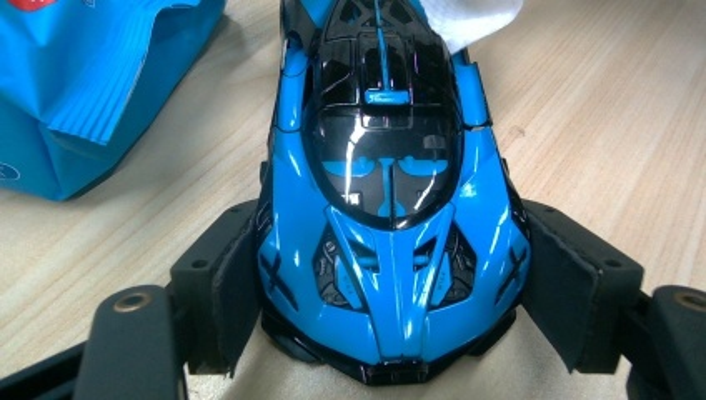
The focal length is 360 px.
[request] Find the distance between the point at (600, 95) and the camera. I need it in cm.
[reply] 14.6 cm
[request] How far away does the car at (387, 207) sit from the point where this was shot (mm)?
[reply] 90 mm
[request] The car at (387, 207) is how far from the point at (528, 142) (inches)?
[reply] 2.9 in
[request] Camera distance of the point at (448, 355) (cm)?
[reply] 8.1 cm
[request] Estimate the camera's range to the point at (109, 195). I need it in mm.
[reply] 116 mm
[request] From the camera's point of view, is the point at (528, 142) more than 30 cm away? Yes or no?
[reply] no
